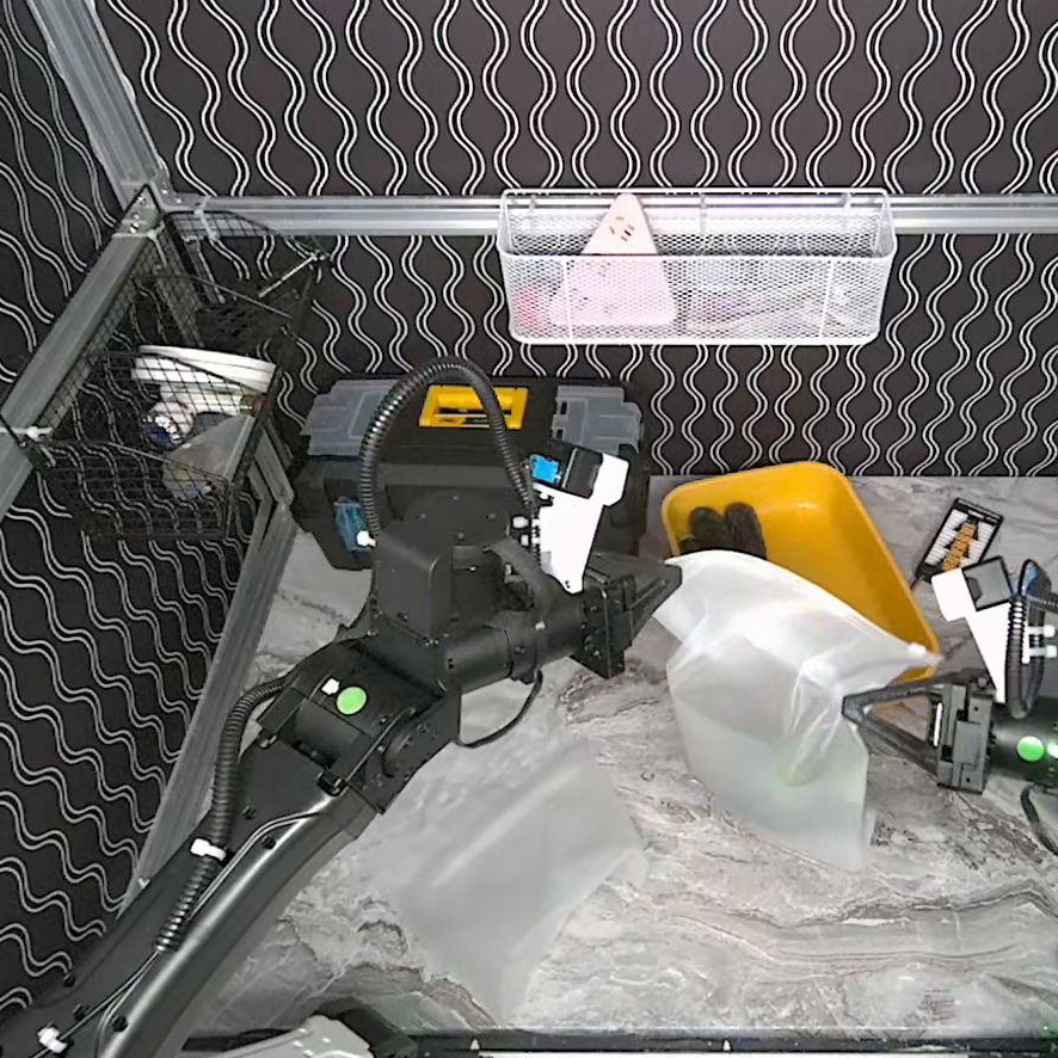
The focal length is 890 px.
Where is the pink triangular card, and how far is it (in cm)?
(617, 280), 88.0 cm
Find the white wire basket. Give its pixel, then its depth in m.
(584, 265), 0.905 m
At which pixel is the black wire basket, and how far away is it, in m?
(162, 401), 0.883 m
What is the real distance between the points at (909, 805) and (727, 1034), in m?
0.297
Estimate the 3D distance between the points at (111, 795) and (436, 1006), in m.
0.391
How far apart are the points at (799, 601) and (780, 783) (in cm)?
14.0
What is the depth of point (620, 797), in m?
0.929
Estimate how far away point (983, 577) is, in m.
0.574
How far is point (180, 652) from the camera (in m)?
1.023
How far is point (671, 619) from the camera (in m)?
0.686
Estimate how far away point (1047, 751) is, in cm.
54.9
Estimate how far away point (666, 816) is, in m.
0.930
